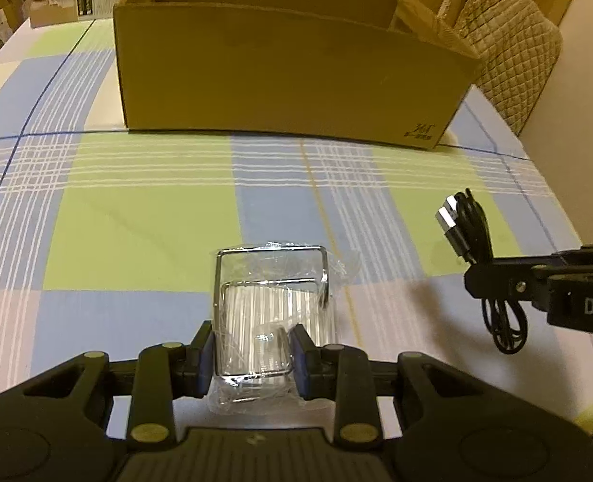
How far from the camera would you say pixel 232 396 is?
0.144 metres

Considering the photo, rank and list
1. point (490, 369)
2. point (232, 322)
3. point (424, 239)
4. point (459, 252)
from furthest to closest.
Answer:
point (424, 239) → point (490, 369) → point (459, 252) → point (232, 322)

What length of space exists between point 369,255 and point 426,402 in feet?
0.720

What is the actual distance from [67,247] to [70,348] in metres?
0.079

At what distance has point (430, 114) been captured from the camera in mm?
343

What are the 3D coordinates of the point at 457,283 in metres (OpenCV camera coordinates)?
(0.142, 0.036, 0.291)

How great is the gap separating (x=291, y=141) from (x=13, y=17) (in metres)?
1.025

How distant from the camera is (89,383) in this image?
0.070m

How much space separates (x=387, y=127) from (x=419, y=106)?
0.042 m

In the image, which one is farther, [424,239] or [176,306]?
[424,239]

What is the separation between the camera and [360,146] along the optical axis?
367 mm

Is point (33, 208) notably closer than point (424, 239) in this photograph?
Yes

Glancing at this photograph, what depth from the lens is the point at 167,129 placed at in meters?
0.311

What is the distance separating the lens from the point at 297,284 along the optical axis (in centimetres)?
17.2

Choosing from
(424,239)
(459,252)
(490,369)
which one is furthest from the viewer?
(424,239)

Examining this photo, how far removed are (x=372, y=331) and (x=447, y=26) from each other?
0.340m

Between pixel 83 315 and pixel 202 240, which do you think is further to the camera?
pixel 202 240

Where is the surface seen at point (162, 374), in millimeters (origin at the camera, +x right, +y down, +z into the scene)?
(-33, 34, 81)

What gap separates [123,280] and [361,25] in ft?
0.874

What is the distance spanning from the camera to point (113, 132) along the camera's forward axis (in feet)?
0.998

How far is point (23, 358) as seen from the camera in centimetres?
17.3

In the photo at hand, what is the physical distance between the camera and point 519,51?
70.9cm

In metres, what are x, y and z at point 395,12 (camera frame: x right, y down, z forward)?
(0.151, -0.325, 0.427)
